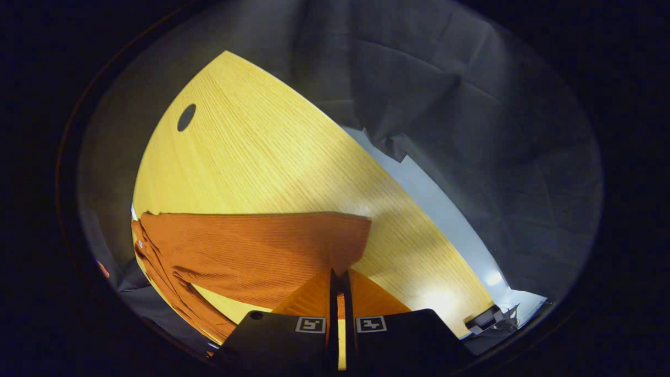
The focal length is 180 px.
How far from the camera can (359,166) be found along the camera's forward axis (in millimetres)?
141

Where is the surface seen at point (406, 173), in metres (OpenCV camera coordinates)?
(0.283, -0.069, 0.657)

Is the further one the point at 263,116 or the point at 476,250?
the point at 476,250

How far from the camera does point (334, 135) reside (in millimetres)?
145

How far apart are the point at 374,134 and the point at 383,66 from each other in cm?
31.4

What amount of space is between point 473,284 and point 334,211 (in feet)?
0.583

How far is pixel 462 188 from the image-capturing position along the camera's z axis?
51.0 cm

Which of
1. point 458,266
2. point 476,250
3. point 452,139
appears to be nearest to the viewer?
point 458,266

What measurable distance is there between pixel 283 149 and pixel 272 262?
0.125m

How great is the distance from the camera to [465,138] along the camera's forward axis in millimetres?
351

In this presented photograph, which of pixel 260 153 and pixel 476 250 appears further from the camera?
pixel 476 250

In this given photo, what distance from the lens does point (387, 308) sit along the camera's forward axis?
74 mm

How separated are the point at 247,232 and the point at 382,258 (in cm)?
13.2

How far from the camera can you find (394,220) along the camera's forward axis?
0.136 meters

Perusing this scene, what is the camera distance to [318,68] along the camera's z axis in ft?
1.312

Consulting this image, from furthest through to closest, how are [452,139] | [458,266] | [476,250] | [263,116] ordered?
[476,250], [452,139], [263,116], [458,266]

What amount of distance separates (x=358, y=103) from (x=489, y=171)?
1.543 ft

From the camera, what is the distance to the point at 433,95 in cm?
31.9

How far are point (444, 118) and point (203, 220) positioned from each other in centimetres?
54.4

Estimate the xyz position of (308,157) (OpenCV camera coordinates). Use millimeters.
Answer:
(-22, -30, 149)

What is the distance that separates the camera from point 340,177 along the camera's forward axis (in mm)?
144

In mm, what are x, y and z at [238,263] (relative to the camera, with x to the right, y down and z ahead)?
(-109, 93, 159)

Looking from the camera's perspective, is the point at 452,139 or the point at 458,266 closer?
the point at 458,266
